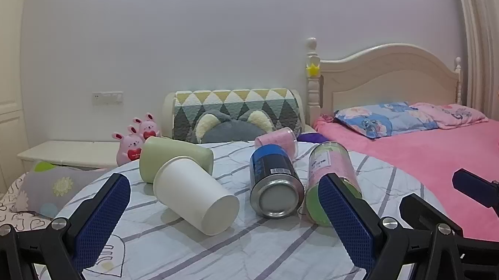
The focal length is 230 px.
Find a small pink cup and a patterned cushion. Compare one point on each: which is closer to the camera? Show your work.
Small pink cup: pixel (284, 136), depth ≈ 41.4 cm
Patterned cushion: pixel (279, 103), depth ≈ 117.5 cm
Compare the depths: 41.4 < 117.5
Closer to the camera: small pink cup
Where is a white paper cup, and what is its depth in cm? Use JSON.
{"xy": [183, 186], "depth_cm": 23.5}
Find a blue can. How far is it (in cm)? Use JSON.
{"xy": [275, 185], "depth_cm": 24.0}
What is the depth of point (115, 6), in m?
1.242
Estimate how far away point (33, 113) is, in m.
1.369
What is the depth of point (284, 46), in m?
1.281
